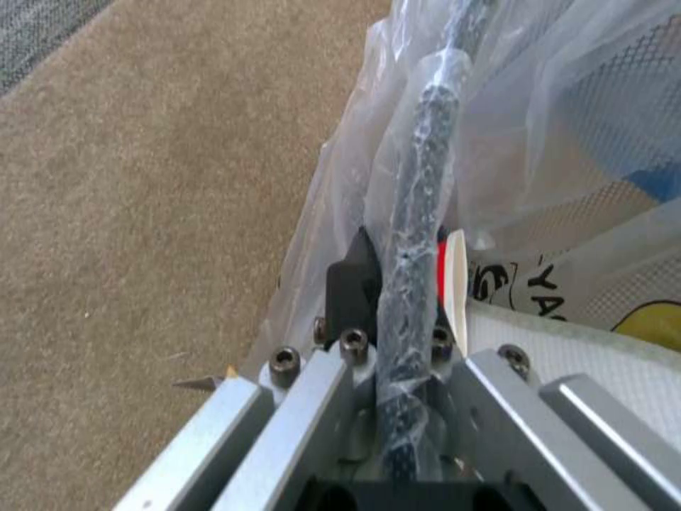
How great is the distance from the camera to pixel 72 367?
0.281 m

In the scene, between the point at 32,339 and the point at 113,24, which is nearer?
the point at 32,339

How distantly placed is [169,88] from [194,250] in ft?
0.470

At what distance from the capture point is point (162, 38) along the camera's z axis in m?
0.382

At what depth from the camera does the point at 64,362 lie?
0.280 meters

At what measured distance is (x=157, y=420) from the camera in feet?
0.947

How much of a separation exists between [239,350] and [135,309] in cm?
9.5

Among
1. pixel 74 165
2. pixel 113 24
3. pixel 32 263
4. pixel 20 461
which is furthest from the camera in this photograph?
pixel 113 24

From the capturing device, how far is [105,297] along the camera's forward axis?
11.83 inches

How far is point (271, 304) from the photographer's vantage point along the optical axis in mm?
341

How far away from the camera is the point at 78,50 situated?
35.3 cm

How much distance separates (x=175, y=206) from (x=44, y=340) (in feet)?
0.438

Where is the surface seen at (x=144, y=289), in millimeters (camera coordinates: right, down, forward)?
(-177, 21, 311)

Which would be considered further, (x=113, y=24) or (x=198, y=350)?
(x=113, y=24)

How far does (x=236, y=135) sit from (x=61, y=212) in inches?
6.67

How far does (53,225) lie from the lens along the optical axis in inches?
11.97

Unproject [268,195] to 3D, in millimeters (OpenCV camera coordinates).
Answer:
(-76, -50, 370)

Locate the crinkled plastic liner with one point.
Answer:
(340,178)
